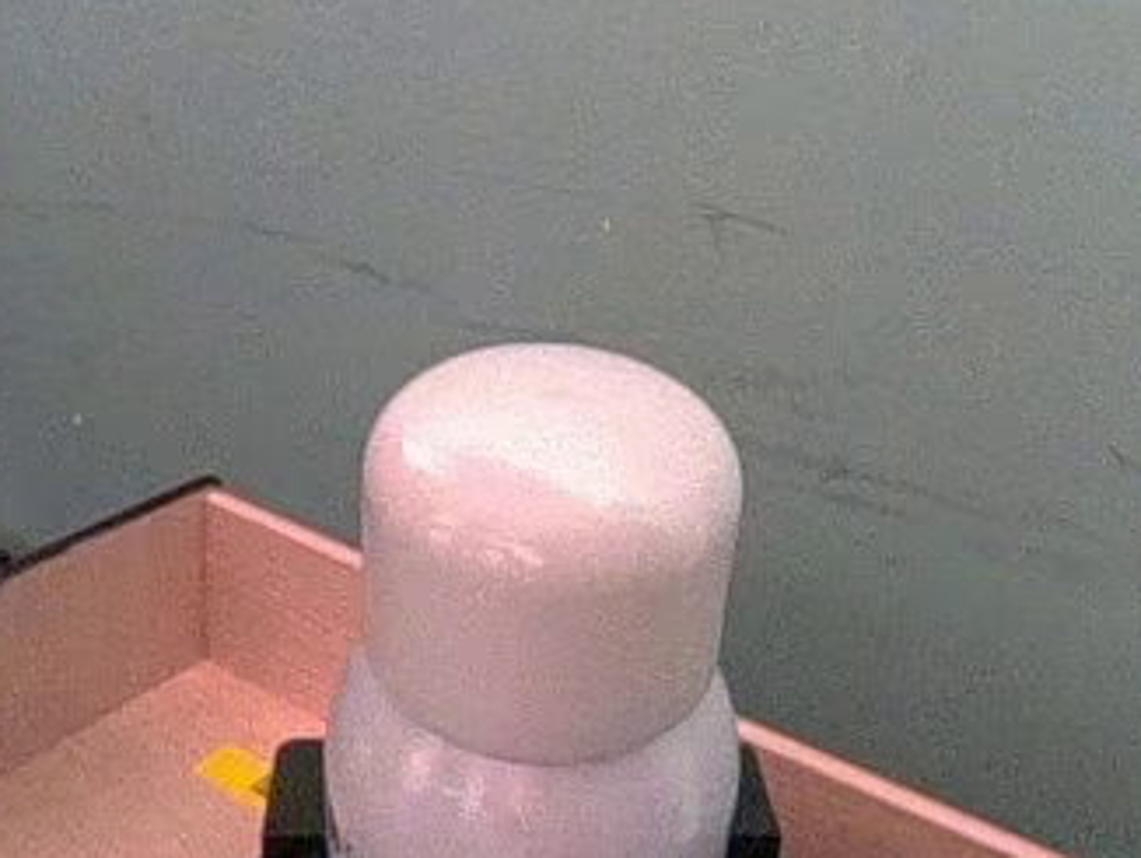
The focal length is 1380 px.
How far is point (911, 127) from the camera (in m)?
0.321
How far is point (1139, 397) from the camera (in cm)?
30.6
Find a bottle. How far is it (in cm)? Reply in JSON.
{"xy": [533, 740], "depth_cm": 12.0}
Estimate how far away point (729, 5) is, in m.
0.340
